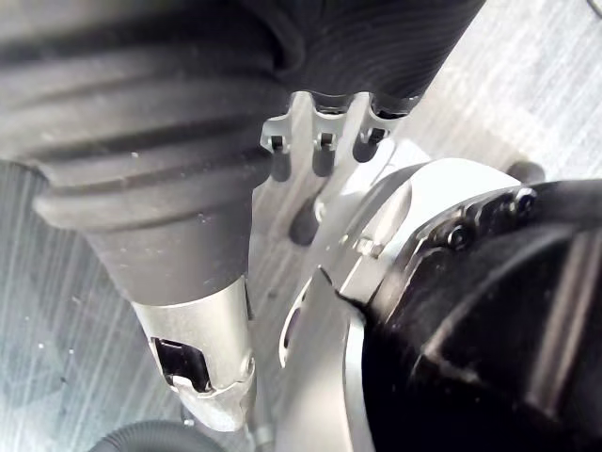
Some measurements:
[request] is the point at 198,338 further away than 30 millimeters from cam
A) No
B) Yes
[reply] B
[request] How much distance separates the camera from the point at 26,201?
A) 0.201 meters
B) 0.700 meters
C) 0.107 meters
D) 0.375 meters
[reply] B
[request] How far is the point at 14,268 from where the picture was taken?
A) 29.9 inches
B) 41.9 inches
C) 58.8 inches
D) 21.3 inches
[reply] A
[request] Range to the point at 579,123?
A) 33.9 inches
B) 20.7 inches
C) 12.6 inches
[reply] B
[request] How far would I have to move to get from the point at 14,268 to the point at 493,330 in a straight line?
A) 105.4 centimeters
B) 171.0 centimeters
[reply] A
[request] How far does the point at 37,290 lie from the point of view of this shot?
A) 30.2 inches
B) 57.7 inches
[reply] A
